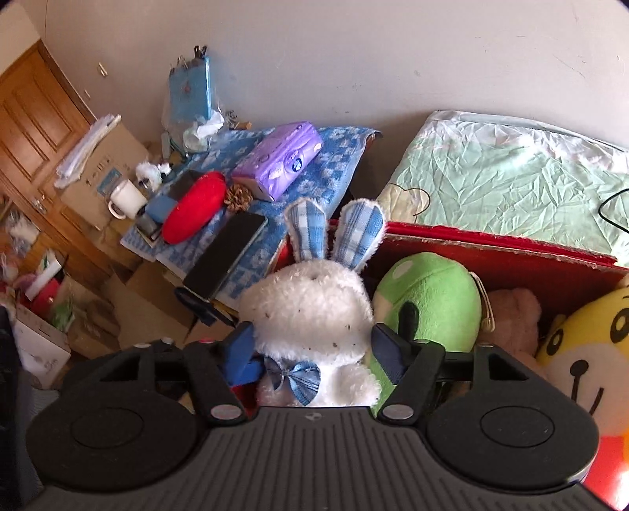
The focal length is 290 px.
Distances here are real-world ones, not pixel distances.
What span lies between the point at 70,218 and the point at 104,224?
4.209 ft

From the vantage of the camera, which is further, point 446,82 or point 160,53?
point 160,53

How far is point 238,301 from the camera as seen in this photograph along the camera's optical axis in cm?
39.0

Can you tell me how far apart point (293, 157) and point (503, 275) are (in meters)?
0.399

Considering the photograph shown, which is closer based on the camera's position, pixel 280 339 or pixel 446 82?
pixel 280 339

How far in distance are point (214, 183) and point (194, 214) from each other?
0.231ft

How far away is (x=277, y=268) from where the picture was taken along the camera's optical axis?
20.7cm

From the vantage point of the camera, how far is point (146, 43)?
68.6cm

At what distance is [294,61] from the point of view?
552 mm

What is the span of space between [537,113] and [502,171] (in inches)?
6.71

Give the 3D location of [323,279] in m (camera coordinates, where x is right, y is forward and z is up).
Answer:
(0.005, 0.161, -0.013)

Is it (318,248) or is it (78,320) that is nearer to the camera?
(318,248)

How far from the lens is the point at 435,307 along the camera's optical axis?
14.5 centimetres

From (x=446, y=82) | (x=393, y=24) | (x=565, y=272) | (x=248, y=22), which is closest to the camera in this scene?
(x=565, y=272)

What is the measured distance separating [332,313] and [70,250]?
2394mm

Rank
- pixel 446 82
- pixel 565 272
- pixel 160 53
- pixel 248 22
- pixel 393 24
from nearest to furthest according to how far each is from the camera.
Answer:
1. pixel 565 272
2. pixel 393 24
3. pixel 446 82
4. pixel 248 22
5. pixel 160 53

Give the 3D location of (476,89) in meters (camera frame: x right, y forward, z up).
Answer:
(0.280, 0.391, 0.287)

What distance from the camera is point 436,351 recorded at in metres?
0.084

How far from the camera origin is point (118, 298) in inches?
69.23

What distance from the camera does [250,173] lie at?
0.456m

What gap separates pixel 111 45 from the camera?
2.483 ft

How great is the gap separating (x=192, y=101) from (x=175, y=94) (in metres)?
0.102

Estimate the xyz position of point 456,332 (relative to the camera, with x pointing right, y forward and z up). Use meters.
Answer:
(0.079, 0.146, -0.043)
